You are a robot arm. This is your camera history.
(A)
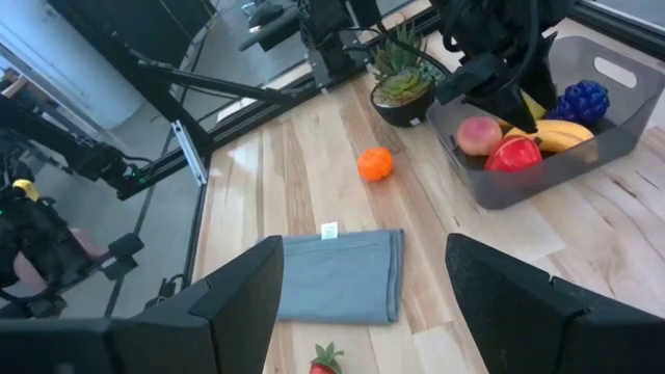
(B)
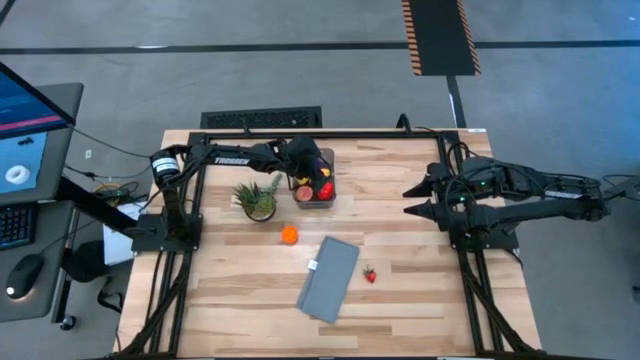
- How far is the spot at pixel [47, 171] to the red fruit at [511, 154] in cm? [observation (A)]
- Looks like 445.4 centimetres.
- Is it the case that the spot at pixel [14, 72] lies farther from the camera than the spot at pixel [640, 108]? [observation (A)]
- yes
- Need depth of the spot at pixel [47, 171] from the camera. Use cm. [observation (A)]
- The camera is 347.6 centimetres from the spot at pixel [47, 171].
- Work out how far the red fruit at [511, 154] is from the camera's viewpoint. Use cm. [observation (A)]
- Somewhere near 36.5 centimetres.
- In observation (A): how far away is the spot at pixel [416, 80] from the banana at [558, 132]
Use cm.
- Somewhere around 20.1 centimetres.
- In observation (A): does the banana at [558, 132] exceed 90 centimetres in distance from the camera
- no
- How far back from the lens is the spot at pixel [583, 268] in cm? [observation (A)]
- 31.5 centimetres from the camera.
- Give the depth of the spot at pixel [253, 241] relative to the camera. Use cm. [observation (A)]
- It's roughly 54.2 centimetres from the lens.
